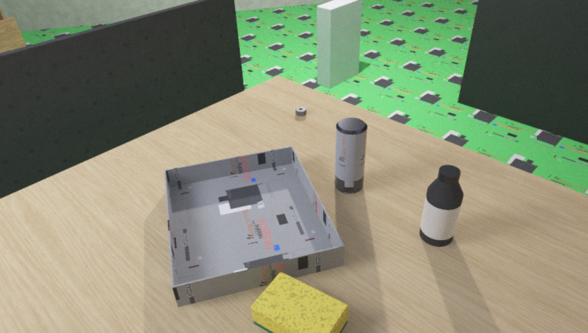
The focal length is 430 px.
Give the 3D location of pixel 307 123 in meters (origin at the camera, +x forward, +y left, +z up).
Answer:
(1.002, -0.031, 0.100)

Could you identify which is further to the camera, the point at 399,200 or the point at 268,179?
the point at 268,179

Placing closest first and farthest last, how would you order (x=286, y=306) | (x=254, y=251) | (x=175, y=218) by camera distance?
(x=286, y=306)
(x=254, y=251)
(x=175, y=218)

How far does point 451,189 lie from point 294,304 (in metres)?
0.275

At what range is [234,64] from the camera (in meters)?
1.323

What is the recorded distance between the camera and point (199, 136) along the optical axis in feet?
3.189

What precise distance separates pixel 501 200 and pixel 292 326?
1.483 ft

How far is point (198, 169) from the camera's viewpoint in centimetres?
81.5

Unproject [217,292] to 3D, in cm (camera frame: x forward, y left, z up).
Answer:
(60.8, 10.8, -17.7)

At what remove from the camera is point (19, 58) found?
90.3 cm

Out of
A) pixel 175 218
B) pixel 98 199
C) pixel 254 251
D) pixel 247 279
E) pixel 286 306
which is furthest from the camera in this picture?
pixel 98 199

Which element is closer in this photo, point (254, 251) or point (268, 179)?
point (254, 251)

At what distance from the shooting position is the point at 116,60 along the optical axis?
41.47 inches

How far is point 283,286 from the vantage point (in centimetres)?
58.0

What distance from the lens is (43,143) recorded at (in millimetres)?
1006

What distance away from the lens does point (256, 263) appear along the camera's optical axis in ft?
2.162

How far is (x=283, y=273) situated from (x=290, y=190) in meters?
0.226

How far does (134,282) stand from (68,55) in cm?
59.8

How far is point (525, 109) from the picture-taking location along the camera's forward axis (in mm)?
2195

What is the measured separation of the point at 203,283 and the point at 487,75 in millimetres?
2114

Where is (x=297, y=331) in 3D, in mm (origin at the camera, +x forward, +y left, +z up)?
(525, -5, -201)

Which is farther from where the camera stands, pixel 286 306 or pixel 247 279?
pixel 247 279

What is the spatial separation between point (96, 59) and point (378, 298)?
2.751ft
